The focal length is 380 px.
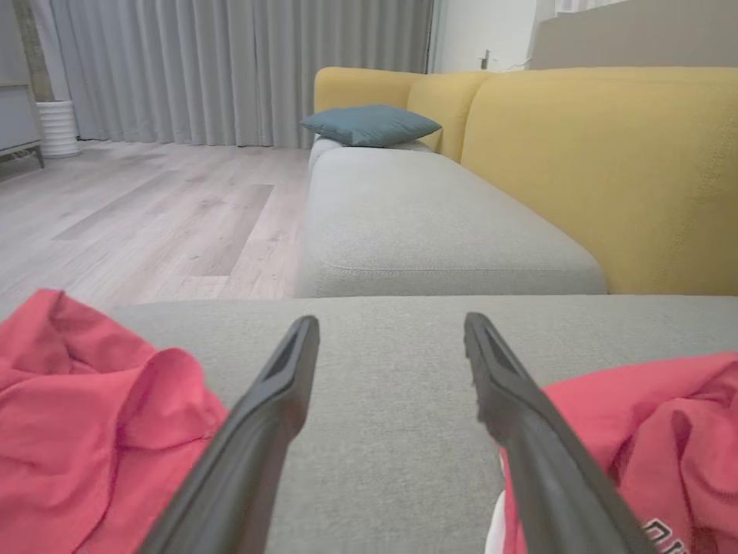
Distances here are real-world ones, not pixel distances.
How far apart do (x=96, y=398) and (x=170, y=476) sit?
2.63 inches

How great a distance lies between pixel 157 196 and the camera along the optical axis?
1.994 meters

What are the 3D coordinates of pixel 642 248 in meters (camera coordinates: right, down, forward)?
(0.489, -0.051, 0.641)

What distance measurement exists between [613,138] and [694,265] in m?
0.291

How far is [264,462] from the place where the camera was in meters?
0.066

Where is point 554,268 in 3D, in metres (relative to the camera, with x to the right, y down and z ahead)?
(0.325, -0.014, 0.640)

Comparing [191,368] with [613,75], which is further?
[613,75]

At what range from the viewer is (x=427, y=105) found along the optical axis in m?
2.066

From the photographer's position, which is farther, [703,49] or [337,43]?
[337,43]

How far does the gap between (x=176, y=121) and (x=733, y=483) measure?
3.990 metres

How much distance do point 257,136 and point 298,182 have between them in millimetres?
1392

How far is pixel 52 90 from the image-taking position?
2.667 m

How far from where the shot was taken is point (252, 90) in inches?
131.73

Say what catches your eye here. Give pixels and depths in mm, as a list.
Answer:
- garment (704, 431): 162 mm
- yellow backrest (651, 169): 623 mm

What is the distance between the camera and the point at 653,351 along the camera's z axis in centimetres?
34.7

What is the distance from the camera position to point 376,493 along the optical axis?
0.218 meters

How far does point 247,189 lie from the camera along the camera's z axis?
221.2cm

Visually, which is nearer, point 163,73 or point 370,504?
point 370,504
